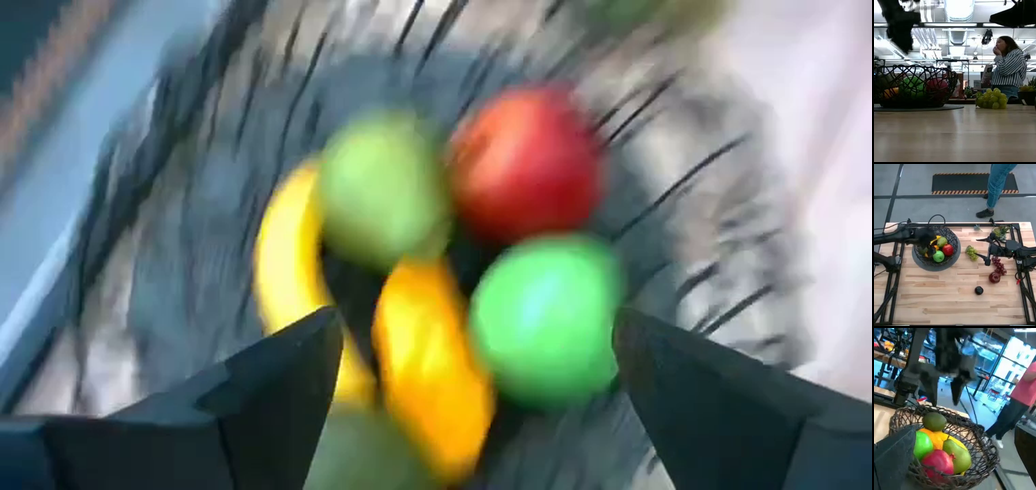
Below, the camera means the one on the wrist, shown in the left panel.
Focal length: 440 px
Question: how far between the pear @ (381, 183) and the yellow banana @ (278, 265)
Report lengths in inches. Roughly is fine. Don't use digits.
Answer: Three inches

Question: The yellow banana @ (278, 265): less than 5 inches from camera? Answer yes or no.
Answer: No

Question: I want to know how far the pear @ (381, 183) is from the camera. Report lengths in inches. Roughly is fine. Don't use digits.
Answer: Eight inches

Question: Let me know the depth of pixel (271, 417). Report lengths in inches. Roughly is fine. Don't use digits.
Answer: Three inches

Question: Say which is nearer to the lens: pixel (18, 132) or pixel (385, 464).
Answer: Pixel (385, 464)

